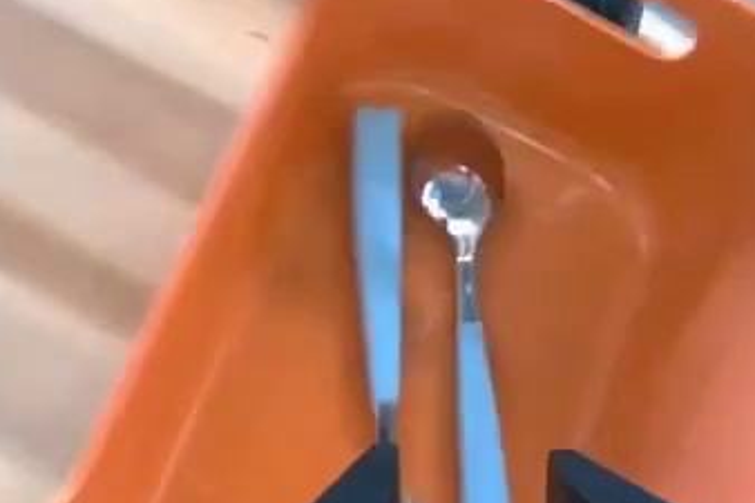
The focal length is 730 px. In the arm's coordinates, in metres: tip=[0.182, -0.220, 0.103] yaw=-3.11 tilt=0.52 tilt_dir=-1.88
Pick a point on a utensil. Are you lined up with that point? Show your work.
Utensil: at (452, 191)
Where the gripper would land: (389, 459)
Gap right in the picture ≈ 0.018 m
Gap up in the picture ≈ 0.083 m
Picture right, in the arm's axes = (cos(yaw), sin(yaw)) = (cos(-3.11), sin(-3.11)) = (-1.000, -0.032)
Picture up, in the arm's axes = (-sin(yaw), cos(yaw)) = (0.032, -1.000)
Move = gap right × picture right + gap up × picture up = 0.018 × (-1.000, -0.032) + 0.083 × (0.032, -1.000) = (-0.015, -0.084) m
New position = tip + move = (0.182, -0.220) + (-0.015, -0.084) = (0.167, -0.304) m
Distance to move = √((-0.015)² + (-0.084)²) = 0.085 m
Lined up (within 0.02 m)? 0.085 ≥ 0.02, so no
